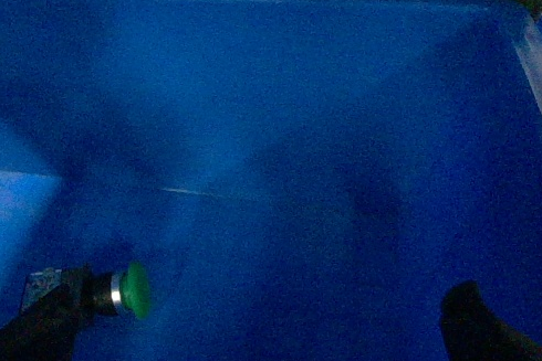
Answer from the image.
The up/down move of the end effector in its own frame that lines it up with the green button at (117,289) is 12 cm down.
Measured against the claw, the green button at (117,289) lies left.
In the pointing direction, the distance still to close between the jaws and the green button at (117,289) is 13 cm.
